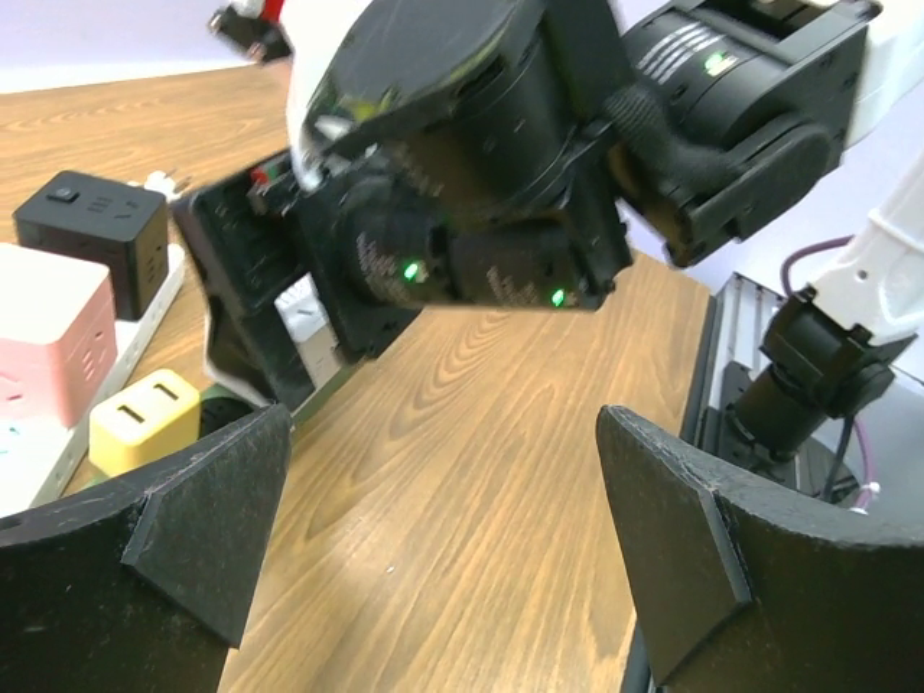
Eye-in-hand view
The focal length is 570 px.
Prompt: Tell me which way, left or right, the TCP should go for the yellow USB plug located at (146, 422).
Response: Left

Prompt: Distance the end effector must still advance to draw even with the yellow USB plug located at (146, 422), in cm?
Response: ~4.8 centimetres

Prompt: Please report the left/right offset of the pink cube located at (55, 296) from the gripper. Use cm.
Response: 18.3 centimetres to the left

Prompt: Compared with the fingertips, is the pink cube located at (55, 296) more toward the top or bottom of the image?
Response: Top

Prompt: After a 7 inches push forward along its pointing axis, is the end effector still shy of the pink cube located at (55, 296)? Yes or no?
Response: No

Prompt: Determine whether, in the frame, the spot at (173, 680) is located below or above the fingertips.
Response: Below

